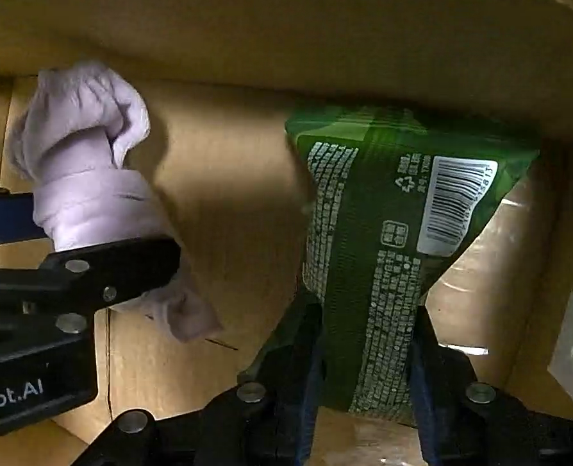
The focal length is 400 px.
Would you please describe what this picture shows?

Black gripper parts reach into a brown box-like space holding a green printed packet with a barcode and a bundled, pale lilac cloth-like item.

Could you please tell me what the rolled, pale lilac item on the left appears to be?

A bundled piece of fabric

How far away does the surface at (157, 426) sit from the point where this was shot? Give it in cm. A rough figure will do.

About 7 cm.

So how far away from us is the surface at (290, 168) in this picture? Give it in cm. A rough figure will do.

About 17 cm.

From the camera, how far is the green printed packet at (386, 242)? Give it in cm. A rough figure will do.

About 10 cm.

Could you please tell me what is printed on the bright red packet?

The packet is actually green rather than red, and it has a barcode and small pale print on it.

